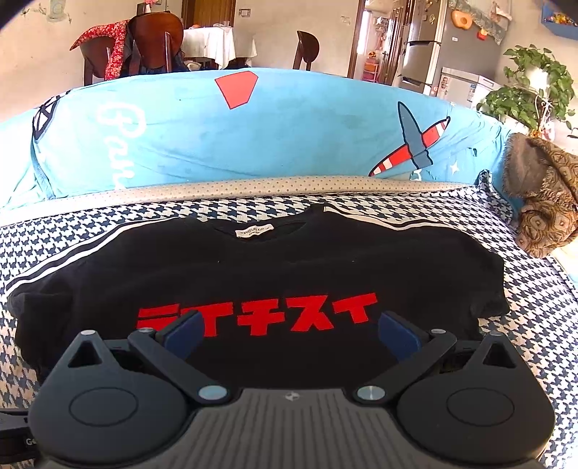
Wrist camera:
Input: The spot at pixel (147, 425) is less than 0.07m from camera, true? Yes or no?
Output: yes
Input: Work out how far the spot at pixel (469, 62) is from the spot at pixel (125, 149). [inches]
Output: roughly 83.3in
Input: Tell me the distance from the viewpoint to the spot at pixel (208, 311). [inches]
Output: The depth is 8.5in.
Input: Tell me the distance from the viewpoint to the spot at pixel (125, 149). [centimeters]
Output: 31.2cm, roughly.
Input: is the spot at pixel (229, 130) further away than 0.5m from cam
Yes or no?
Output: no
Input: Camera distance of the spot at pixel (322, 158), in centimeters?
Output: 38.8cm.
